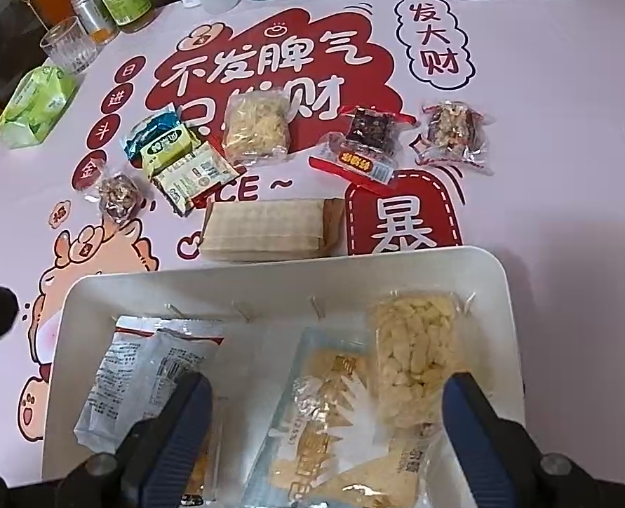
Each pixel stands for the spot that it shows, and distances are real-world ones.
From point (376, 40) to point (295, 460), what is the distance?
18.55 inches

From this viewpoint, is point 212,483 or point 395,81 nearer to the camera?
point 212,483

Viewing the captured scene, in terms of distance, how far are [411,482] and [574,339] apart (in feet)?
0.559

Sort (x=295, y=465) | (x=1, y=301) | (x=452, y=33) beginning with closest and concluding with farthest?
(x=1, y=301) → (x=295, y=465) → (x=452, y=33)

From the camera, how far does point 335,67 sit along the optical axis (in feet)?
1.549

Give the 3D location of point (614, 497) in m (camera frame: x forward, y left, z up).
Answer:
(0.062, -0.062, -0.050)

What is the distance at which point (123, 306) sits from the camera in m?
0.326

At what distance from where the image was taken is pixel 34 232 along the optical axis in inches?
18.17

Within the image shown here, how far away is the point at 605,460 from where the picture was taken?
0.235 meters

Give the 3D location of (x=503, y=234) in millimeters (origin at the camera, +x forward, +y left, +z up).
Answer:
(335, -161, 18)

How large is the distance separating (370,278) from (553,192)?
206 millimetres

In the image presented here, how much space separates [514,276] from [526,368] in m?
0.075

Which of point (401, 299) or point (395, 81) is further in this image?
point (395, 81)

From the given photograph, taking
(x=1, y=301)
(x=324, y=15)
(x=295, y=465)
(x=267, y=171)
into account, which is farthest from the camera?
(x=324, y=15)

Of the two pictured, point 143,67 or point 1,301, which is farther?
point 143,67

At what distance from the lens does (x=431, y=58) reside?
0.451 metres

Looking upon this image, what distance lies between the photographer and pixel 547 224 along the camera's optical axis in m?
0.331

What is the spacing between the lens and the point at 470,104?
408 mm

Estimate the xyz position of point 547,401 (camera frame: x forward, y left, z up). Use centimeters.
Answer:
(26.8, -17.2, -10.8)

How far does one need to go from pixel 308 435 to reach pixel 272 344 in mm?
96

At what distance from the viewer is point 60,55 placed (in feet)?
2.018

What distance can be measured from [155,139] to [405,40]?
1.054 ft

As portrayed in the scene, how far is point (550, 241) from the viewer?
12.74 inches
